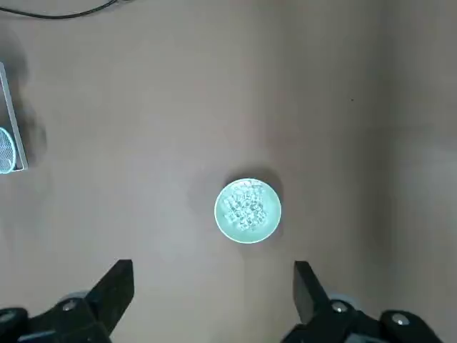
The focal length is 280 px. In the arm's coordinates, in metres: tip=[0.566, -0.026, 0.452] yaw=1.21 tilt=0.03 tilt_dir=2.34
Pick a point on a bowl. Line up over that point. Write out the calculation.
Bowl: at (248, 223)
Spot straight below the gripper: (227, 177)
Error right in the picture: about 0.045 m
Error up in the picture: about -0.097 m
Picture right, in the arm's axes = (cos(yaw), sin(yaw)) = (cos(1.21), sin(1.21)) = (0.353, 0.936)
Picture up, in the arm's axes = (-sin(yaw), cos(yaw)) = (-0.936, 0.353)
Move = error right * picture right + error up * picture up = 0.045 * (0.353, 0.936) + (-0.097) * (-0.936, 0.353) = (0.107, 0.008) m
Goal = tip + move = (0.566, -0.026) + (0.107, 0.008) = (0.673, -0.018) m
Distance to move = sqrt(0.107^2 + 0.008^2) = 0.107 m
Lined up already (within 0.02 m)? 0.107 >= 0.02, so no
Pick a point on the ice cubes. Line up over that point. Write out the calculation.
Ice cubes: at (245, 204)
Spot straight below the gripper: (227, 177)
Error right in the picture: about 0.040 m
Error up in the picture: about -0.057 m
Picture right, in the arm's axes = (cos(yaw), sin(yaw)) = (cos(1.21), sin(1.21)) = (0.353, 0.936)
Picture up, in the arm's axes = (-sin(yaw), cos(yaw)) = (-0.936, 0.353)
Move = error right * picture right + error up * picture up = 0.040 * (0.353, 0.936) + (-0.057) * (-0.936, 0.353) = (0.067, 0.017) m
Goal = tip + move = (0.566, -0.026) + (0.067, 0.017) = (0.633, -0.009) m
Distance to move = sqrt(0.067^2 + 0.017^2) = 0.069 m
Lined up already (within 0.02 m)? 0.069 >= 0.02, so no
